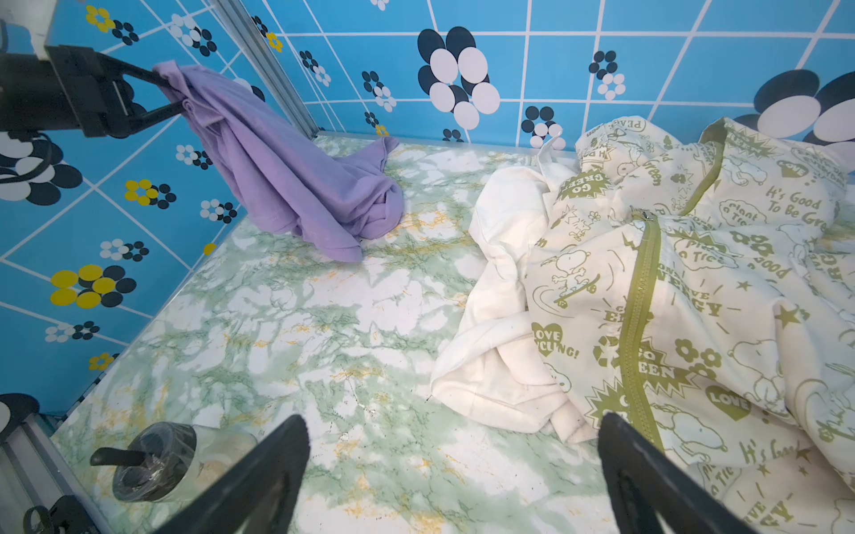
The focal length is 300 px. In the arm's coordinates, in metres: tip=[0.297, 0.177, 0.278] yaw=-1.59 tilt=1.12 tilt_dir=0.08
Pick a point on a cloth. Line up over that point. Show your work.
Cloth: pixel (313, 195)
Spot straight below the gripper: (503, 475)
Offset right in the image ≈ -0.231 m
Offset up in the image ≈ 0.319 m
Image right, in the arm's axes = (cos(yaw), sin(yaw)) = (cos(-1.59), sin(-1.59)) = (-0.019, -1.000)
Image up, in the arm's axes = (-sin(yaw), cos(yaw)) = (1.000, -0.019)
Move = offset right × image right + offset up × image up = -0.231 × (-0.019, -1.000) + 0.319 × (1.000, -0.019) = (0.323, 0.225) m
Target = tip + move = (0.297, 0.177) + (0.323, 0.225) = (0.620, 0.402) m
Distance to move = √(0.323² + 0.225²) = 0.394 m
Lined up before the move (within 0.02 m)? 0.394 ≥ 0.02, so no
